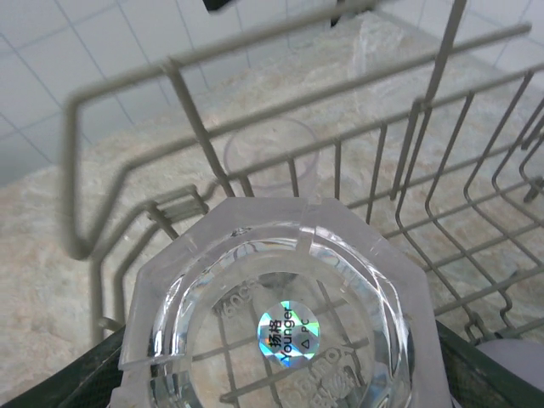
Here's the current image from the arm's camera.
**Question:** How far is the spot at (234, 256) from where the picture was taken? Measure in cm. Round it. Leave out the unit.
**Answer:** 9

**Question:** Find the real distance, not the image one, between the spot at (494, 263) and the spot at (229, 225). Measure in cm. Round it. Leave out the unit.
**Answer:** 30

**Question:** Is the camera more than 50cm away from the spot at (494, 263)? Yes or no?
**Answer:** No

**Question:** The spot at (105, 110) vs the spot at (229, 225): how much deeper into the scene is the first? Measure in cm. Round it. Leave out the unit.
**Answer:** 41

**Question:** Which sits closer to the camera, the spot at (473, 291) or the spot at (283, 295), in this frame?
**Answer:** spot at (283, 295)

